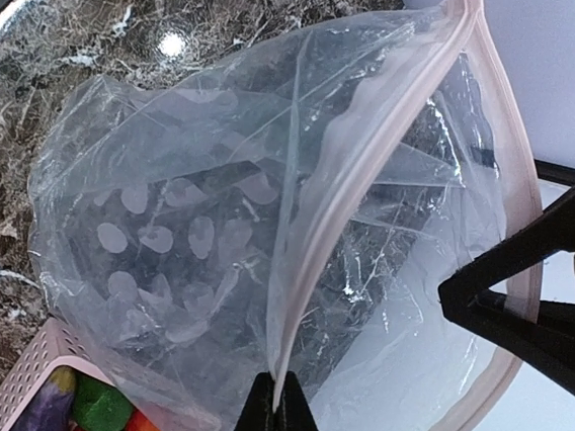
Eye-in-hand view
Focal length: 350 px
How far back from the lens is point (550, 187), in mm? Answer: approx. 604mm
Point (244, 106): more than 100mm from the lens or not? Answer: yes
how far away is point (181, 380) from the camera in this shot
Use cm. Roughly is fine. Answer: approx. 24cm
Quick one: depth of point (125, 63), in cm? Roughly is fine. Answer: approx. 25cm
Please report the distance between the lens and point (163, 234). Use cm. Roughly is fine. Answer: approx. 28cm
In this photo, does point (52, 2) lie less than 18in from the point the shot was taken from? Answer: yes
